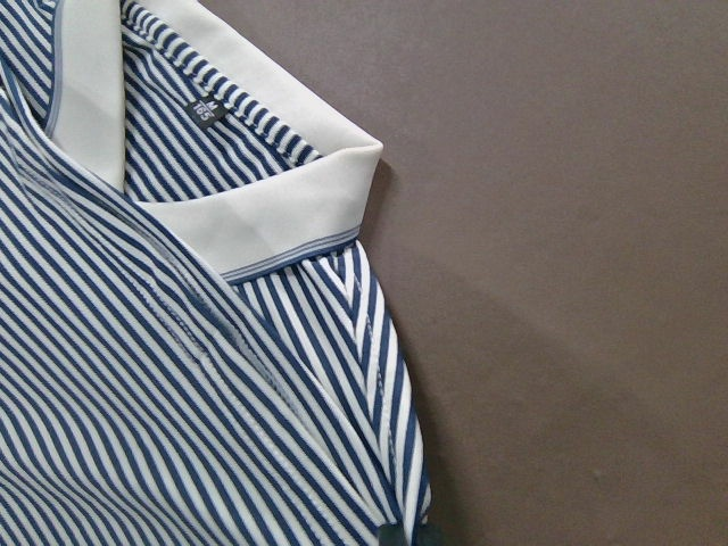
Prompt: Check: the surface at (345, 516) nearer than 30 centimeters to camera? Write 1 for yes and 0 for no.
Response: 1

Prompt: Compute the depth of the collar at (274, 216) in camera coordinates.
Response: 21.2 centimeters

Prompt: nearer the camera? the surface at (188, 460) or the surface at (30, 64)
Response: the surface at (188, 460)

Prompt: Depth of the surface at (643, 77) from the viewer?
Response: 20.7 centimeters

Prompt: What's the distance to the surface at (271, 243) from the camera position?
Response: 21.1 centimeters

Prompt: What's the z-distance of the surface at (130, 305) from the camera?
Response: 21.6 centimeters

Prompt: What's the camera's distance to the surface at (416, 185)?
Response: 21.8 centimeters

